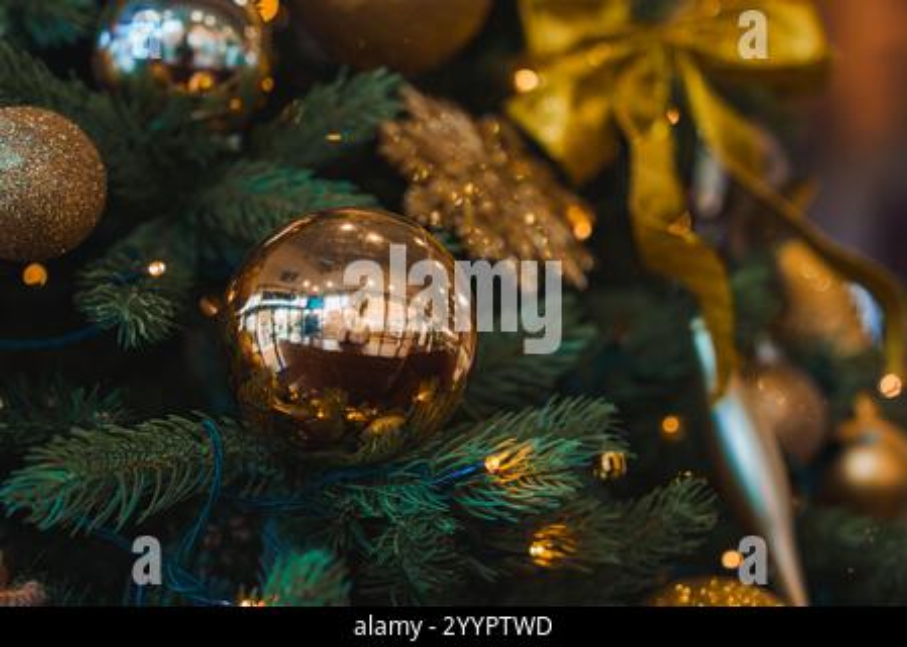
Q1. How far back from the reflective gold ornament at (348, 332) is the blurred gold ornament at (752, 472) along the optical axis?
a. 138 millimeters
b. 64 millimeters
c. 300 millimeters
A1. a

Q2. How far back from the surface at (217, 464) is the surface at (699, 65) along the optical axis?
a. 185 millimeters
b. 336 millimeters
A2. a

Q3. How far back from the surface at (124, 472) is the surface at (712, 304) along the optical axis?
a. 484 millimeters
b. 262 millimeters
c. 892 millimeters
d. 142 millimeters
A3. d

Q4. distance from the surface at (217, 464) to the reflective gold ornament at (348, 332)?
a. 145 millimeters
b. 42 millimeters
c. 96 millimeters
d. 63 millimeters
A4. d

